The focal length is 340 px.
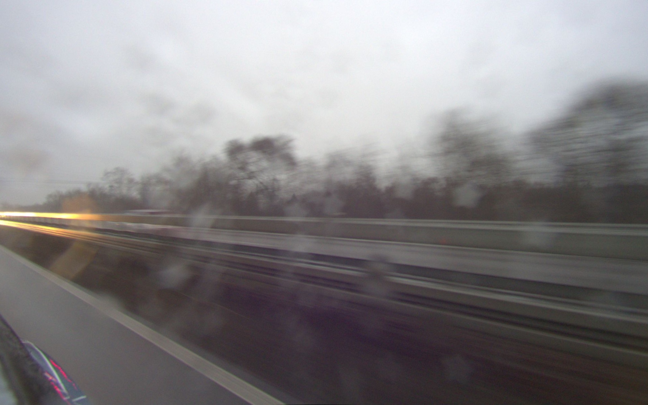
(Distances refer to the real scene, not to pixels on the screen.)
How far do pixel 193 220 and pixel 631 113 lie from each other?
62.0ft

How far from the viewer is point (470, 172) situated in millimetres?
23016

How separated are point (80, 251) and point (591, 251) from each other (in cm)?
1315

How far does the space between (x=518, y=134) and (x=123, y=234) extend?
21.6m

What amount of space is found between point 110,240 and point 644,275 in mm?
9302

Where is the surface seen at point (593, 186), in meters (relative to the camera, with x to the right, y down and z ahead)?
(13.57, -0.71, 16.63)

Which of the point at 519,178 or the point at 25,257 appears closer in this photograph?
the point at 25,257

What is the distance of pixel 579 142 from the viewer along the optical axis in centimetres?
1606

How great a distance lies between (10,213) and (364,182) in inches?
867

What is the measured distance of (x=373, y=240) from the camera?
11.5ft

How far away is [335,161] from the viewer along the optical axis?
3001 cm

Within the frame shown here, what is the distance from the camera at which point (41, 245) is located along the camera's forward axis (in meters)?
12.9

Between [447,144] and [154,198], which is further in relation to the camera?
[154,198]

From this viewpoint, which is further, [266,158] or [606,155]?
[266,158]

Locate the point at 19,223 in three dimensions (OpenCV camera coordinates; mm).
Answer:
(-17696, 1267, 19921)

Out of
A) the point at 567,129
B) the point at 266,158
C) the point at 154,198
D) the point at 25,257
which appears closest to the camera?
the point at 25,257

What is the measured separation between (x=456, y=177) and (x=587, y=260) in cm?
1945

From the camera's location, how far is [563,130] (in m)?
16.8

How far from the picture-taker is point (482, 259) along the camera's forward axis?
2854 mm

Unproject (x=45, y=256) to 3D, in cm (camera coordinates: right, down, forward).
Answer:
(-822, 162, 1013)

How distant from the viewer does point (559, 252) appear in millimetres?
2497

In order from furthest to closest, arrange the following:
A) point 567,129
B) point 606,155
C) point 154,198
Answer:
point 154,198
point 606,155
point 567,129

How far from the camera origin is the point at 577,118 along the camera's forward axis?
1526 cm
